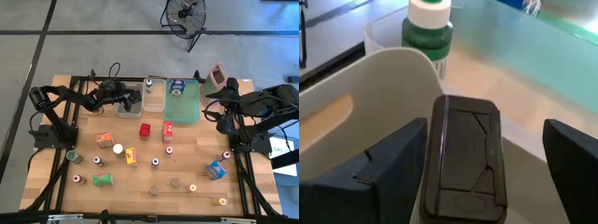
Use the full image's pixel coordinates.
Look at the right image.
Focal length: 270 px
| lateral and vertical TCP move to the green-capped bottle at (427, 17) | 30 mm left, then 36 mm up |
| end effector approach offset of the green-capped bottle at (427, 17) | 72 mm |
